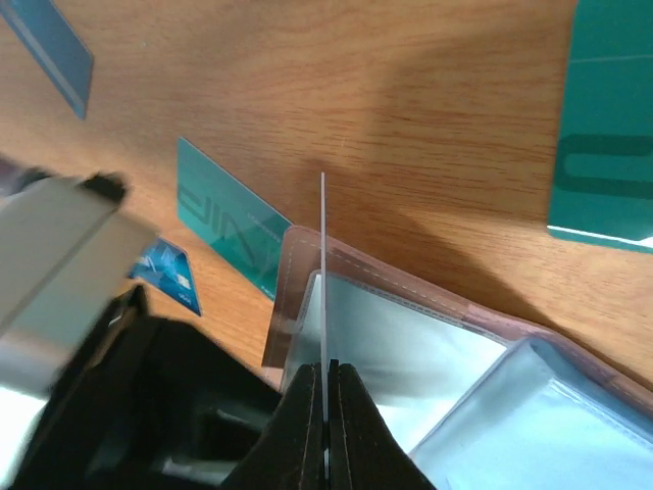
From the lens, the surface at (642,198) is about 0.09 meters away.
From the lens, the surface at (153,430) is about 0.14 meters away.
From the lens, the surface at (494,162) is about 0.10 meters away.
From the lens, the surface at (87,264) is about 0.07 meters away.
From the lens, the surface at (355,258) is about 0.14 meters away.
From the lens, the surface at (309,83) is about 0.12 meters away.
